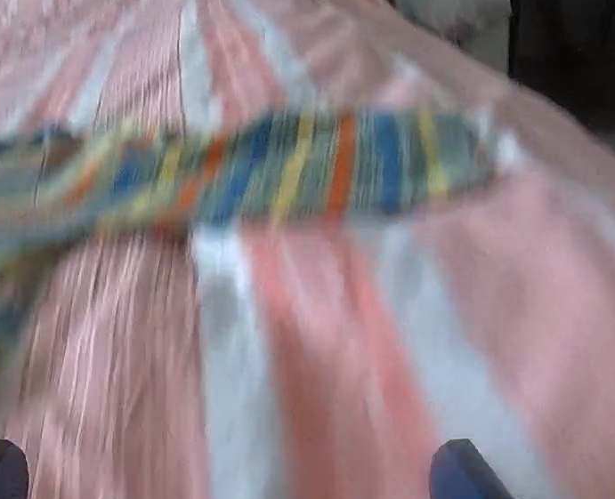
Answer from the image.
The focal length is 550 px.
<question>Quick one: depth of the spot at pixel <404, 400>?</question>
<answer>around 7.1 inches</answer>
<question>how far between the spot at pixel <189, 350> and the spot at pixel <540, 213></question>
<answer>around 6.7 inches</answer>
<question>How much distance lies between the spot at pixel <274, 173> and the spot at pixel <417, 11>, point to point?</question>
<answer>around 52.1 inches</answer>
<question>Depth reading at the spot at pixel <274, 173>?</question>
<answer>around 12.1 inches</answer>
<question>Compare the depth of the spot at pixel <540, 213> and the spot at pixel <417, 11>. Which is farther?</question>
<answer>the spot at pixel <417, 11></answer>
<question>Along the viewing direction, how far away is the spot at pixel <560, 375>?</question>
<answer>around 6.8 inches</answer>
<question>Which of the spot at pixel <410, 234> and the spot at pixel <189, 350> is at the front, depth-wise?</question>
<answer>the spot at pixel <189, 350></answer>
